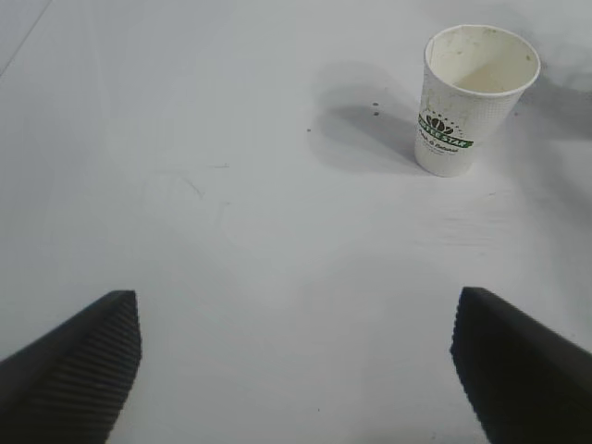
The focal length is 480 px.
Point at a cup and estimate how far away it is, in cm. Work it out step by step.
Location: (479, 68)
Endpoints: (424, 66), (500, 123)
Size in pixels = sqrt((500 - 424)^2 + (123 - 66)^2) = 95 px
Actual size ≈ 7.7 cm
Distance from the camera = focal length * actual size / size in pixels = 480 * 7.7 / 95 = 38.9 cm
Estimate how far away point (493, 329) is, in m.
0.10
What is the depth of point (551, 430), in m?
0.08
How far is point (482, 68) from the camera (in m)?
0.41
